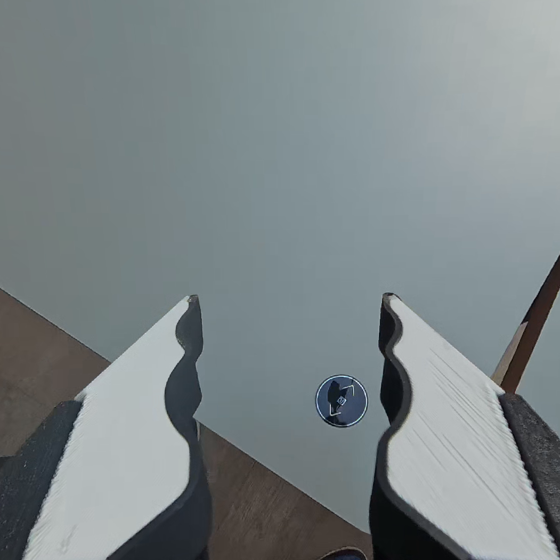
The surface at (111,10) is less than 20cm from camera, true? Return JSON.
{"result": false}
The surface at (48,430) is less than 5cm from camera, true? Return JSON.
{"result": false}
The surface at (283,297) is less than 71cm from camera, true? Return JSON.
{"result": true}
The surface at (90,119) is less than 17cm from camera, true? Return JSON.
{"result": false}
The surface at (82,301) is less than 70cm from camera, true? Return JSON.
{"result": true}
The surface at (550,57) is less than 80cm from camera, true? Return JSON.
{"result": true}
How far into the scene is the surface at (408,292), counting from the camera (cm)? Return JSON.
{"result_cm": 29.8}
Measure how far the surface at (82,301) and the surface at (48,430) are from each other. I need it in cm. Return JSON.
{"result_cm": 24.7}
